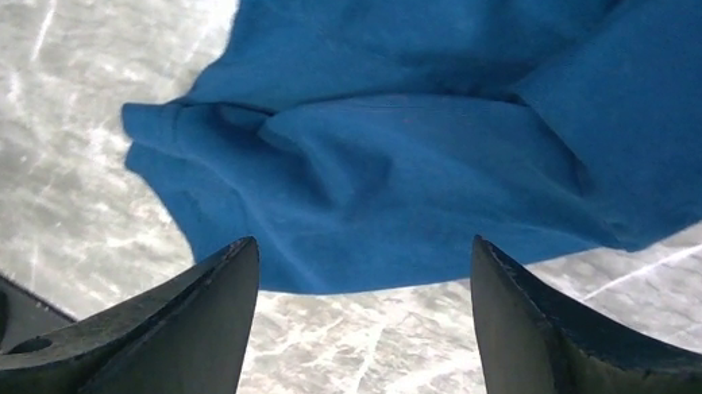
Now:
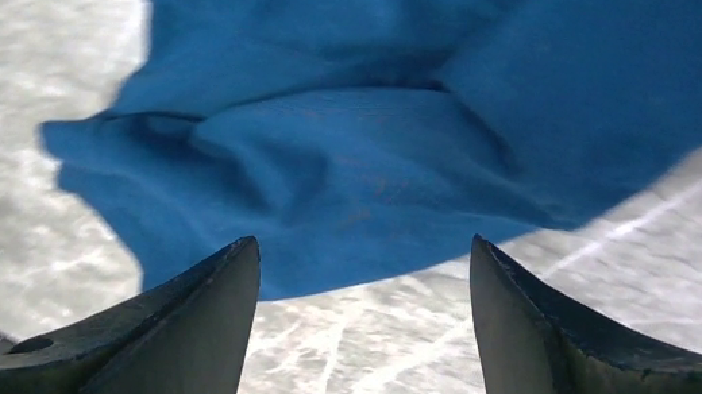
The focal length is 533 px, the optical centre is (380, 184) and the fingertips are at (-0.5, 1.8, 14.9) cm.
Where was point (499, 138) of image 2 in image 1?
[573, 153]
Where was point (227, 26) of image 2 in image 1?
[312, 26]
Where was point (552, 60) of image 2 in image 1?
[633, 82]
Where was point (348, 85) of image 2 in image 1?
[422, 92]
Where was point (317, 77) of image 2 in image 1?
[393, 81]
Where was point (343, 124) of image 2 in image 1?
[413, 129]
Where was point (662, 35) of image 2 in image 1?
out of view
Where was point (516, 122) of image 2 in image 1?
[590, 139]
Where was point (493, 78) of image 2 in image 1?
[572, 95]
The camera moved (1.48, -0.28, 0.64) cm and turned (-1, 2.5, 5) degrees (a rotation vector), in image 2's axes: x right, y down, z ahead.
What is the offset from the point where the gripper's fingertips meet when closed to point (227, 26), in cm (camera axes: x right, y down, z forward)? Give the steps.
Same point in image 1: (312, 26)
Lens distortion: small
Corrected for the turn = (312, 26) rotated by (1, -2.5, -5) degrees = (274, 22)
Shift in x = 274 - 227 = 47 px
Pixels from centre = 274 - 380 = -106 px
Depth = (focal length * move right - pixels from centre * move ahead) / shift = (533 * 1.48 - (-106) * 0.64) / 47 = (788.84 - (-67.84)) / 47 = 856.68 / 47 = 18.2 cm
Right of the camera = (x - centre x) * depth / focal length = (227 - 380) * 18.2 / 533 = -5.2 cm
Down from the camera = (y - centre y) * depth / focal length = (26 - 184) * 18.2 / 533 = -5.4 cm
Offset = (right, down, depth) - fingertips = (-5.2, -5.4, 18.2) - (-0.5, 1.8, 14.9) = (-4.7, -7.2, 3.3) cm
Between the fingers? no
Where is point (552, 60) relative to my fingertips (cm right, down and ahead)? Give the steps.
Same point in image 1: (633, 82)
Lens distortion: small
Corrected for the turn = (633, 82) rotated by (1, -2.5, -5) degrees = (596, 54)
Shift in x = 596 - 552 = 44 px
Pixels from centre = 596 - 380 = 216 px
Depth = (focal length * move right - pixels from centre * move ahead) / shift = (533 * 1.48 - 216 * 0.64) / 44 = (788.84 - 138.24) / 44 = 650.6 / 44 = 14.8 cm
Right of the camera = (x - centre x) * depth / focal length = (552 - 380) * 14.8 / 533 = 4.8 cm
Down from the camera = (y - centre y) * depth / focal length = (60 - 184) * 14.8 / 533 = -3.4 cm
Offset = (right, down, depth) - fingertips = (4.8, -3.4, 14.8) - (-0.5, 1.8, 14.9) = (5.3, -5.2, -0.1) cm
Between the fingers? no
